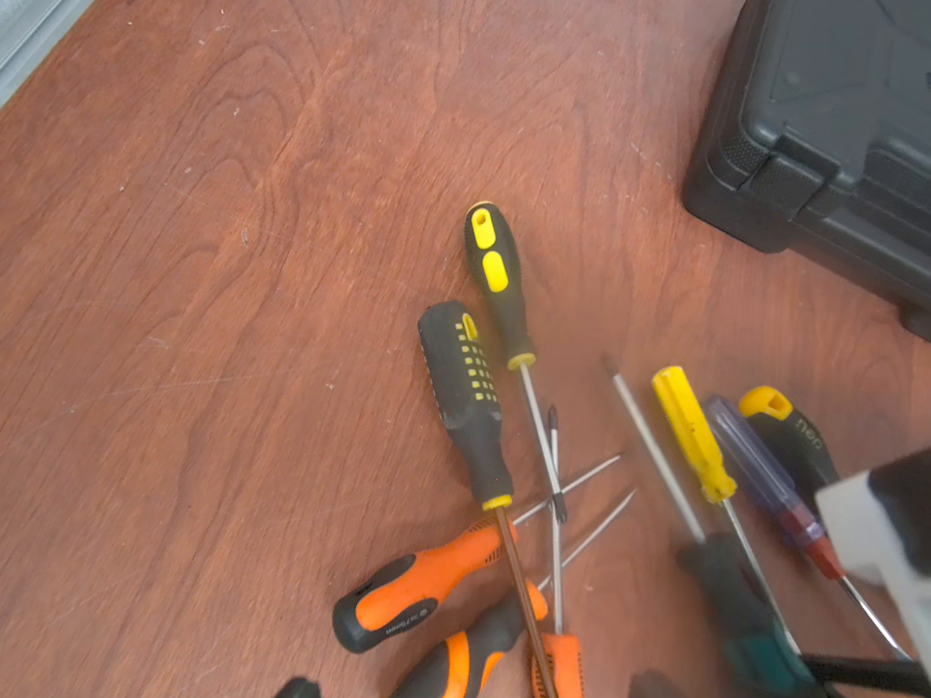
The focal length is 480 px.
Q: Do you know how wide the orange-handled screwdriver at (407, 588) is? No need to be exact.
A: ~24 mm
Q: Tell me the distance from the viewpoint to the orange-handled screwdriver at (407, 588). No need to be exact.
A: ~190 mm
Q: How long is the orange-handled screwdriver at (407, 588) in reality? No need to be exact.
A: ~75 mm
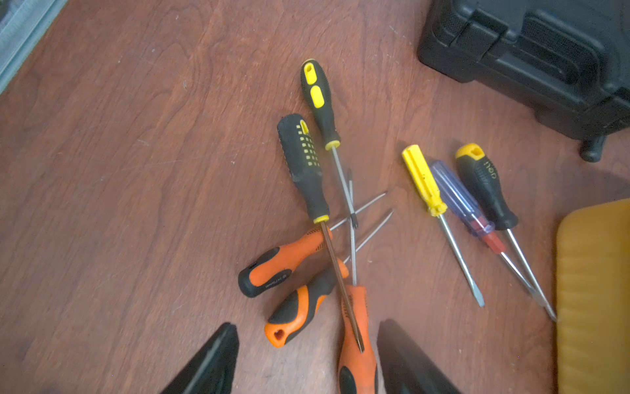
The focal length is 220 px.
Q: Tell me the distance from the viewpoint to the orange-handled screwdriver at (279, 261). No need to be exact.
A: ~172 mm
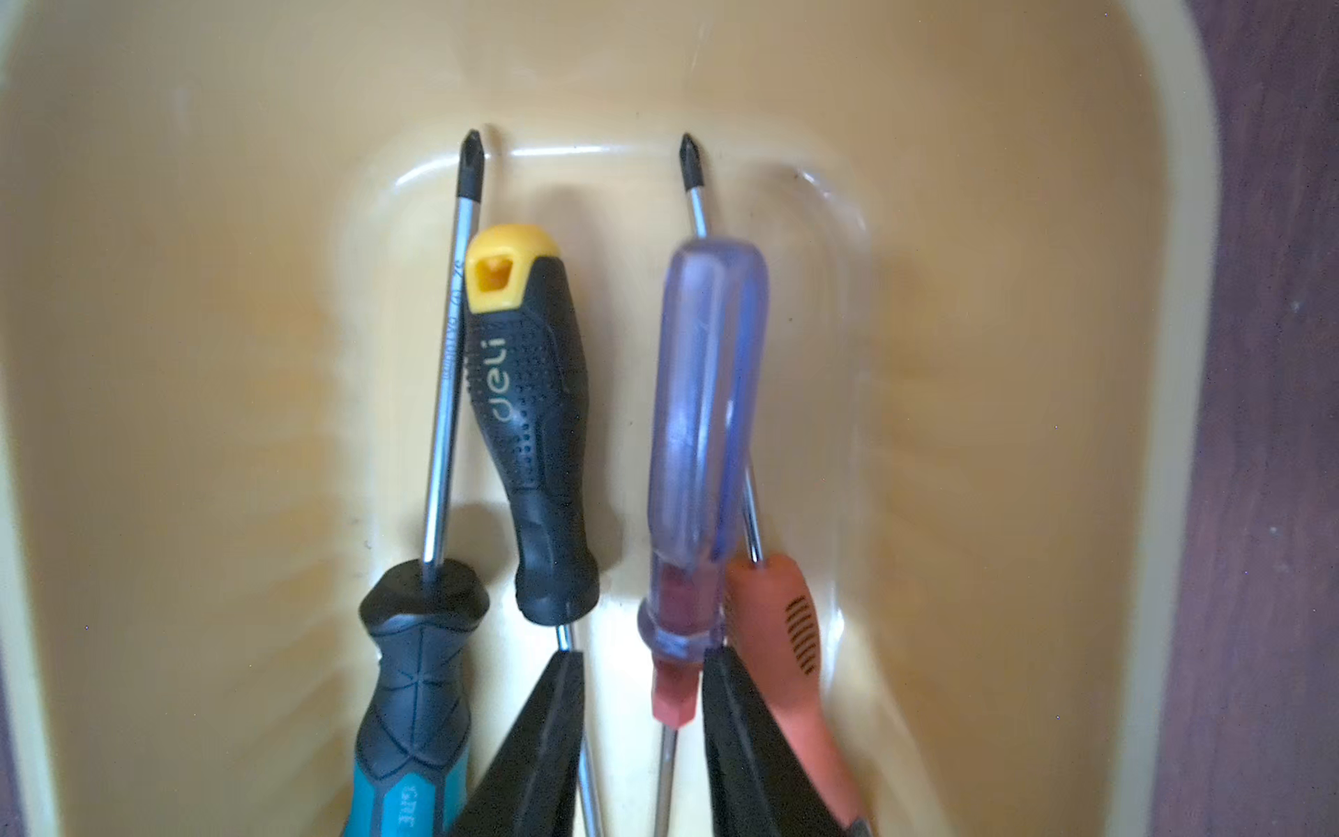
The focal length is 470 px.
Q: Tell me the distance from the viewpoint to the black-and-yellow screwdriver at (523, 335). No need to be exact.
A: ~97 mm
